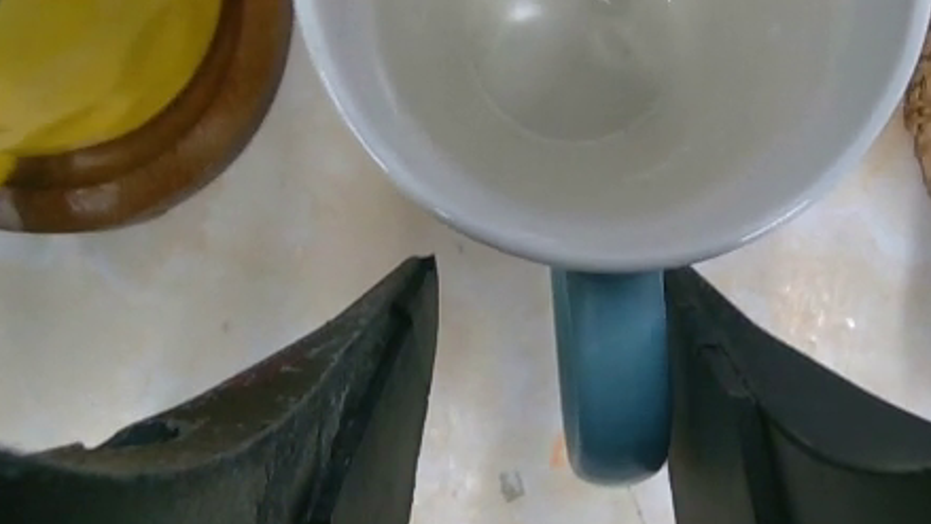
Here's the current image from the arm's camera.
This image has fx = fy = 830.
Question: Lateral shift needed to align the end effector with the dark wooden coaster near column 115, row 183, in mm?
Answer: It's 105 millimeters left.

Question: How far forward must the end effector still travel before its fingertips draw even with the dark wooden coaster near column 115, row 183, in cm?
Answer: 4.4 centimeters forward.

